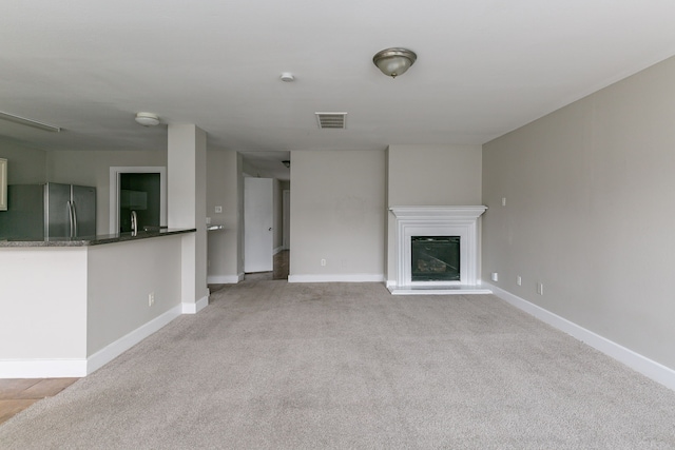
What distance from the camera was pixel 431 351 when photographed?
2.75m

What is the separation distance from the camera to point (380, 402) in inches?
78.8

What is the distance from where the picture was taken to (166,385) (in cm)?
220

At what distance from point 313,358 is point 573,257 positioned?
2.64 metres

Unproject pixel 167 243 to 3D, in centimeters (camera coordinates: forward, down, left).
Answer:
(354, 21, 185)

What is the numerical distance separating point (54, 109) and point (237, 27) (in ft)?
9.05

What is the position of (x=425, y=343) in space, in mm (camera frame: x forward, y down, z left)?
(2932, 1061, -791)

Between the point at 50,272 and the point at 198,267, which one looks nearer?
the point at 50,272

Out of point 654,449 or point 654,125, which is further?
point 654,125

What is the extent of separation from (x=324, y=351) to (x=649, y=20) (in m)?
3.04

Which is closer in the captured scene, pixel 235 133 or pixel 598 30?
pixel 598 30

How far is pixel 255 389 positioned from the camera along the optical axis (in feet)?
7.05

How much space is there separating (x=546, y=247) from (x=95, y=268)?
423 cm

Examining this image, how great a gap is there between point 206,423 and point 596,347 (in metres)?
3.16

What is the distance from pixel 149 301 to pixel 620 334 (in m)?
4.17

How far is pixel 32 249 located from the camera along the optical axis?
2.30 meters

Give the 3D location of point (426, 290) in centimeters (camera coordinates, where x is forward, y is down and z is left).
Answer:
(480, 96, -131)

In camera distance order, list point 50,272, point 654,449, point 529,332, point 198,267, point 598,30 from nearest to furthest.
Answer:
point 654,449, point 598,30, point 50,272, point 529,332, point 198,267

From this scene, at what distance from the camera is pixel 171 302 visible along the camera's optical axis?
3.64 m

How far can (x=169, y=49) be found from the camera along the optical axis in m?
2.15

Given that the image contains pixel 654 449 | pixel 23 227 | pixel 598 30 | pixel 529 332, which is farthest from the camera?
pixel 23 227

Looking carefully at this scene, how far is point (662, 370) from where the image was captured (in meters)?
2.26

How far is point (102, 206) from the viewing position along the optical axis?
5.56 metres
